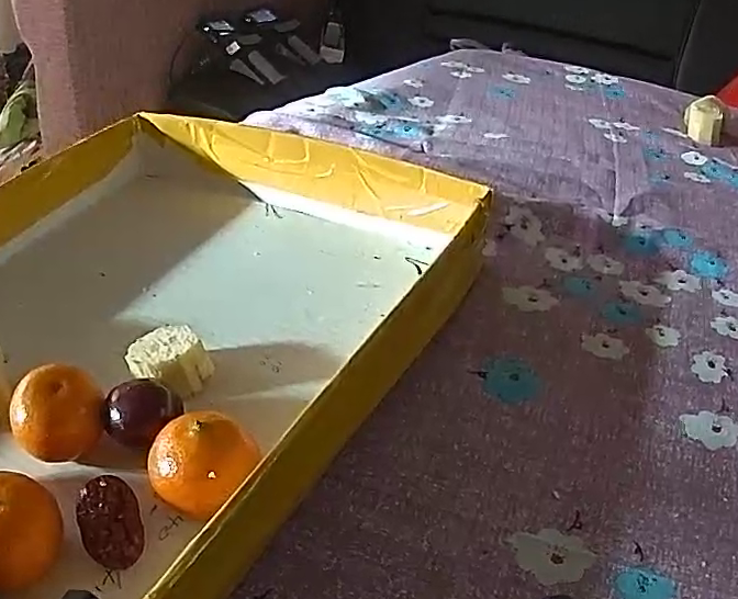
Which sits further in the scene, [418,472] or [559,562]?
[418,472]

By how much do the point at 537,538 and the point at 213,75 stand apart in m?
1.369

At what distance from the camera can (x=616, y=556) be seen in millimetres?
192

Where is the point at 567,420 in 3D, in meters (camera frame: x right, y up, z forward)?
(0.075, -0.043, 0.243)

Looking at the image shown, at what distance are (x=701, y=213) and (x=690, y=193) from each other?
3.1cm

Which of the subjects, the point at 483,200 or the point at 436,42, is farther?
the point at 436,42

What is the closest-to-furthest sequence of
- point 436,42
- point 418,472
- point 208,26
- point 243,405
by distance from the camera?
point 418,472
point 243,405
point 208,26
point 436,42

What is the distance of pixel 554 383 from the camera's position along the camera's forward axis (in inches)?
10.28

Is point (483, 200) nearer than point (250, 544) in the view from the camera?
No

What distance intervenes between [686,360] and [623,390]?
0.042 metres

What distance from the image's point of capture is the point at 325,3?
170.3 cm

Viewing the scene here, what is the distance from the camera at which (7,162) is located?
1.471m

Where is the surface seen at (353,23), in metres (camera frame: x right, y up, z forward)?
(-0.029, 0.705, 1.612)

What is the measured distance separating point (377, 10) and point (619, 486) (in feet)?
5.187

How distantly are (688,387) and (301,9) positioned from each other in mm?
1613

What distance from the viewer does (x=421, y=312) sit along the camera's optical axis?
0.823 feet

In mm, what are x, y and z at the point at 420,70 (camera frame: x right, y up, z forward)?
(51, 223, 626)

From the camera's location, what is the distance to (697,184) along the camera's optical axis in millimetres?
437

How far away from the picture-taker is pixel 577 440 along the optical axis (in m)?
0.235

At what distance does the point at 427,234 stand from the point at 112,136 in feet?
0.634

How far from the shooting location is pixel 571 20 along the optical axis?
4.508ft

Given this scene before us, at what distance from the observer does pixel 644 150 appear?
0.487 m

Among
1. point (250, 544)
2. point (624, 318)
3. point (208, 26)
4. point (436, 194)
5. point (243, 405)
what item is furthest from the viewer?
point (208, 26)
